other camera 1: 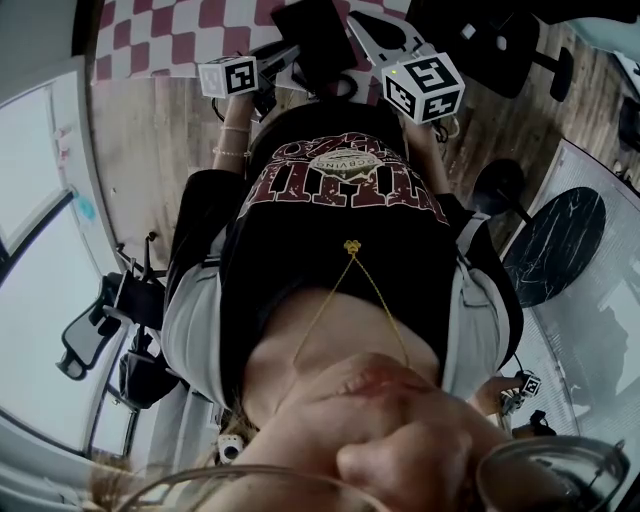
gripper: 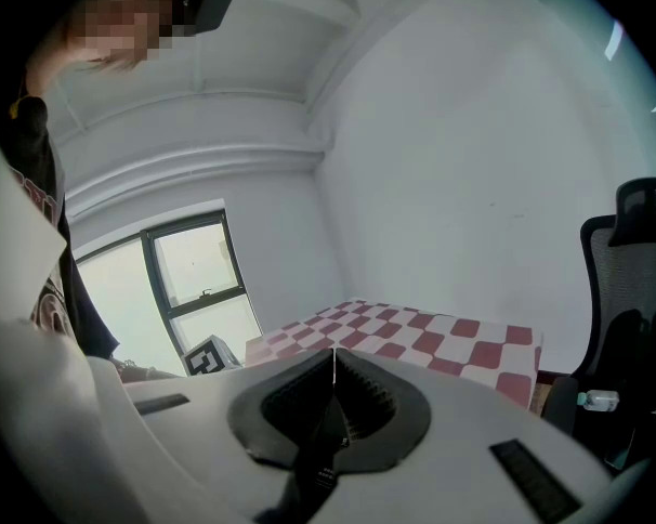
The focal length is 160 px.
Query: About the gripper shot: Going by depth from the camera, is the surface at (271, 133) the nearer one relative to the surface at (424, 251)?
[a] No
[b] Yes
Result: a
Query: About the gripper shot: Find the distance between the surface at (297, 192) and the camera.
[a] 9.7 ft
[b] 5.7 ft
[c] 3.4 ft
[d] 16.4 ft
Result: b
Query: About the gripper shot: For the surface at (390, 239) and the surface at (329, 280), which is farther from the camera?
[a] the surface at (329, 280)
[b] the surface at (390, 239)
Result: a
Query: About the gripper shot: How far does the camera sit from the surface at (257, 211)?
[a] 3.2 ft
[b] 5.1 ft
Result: b
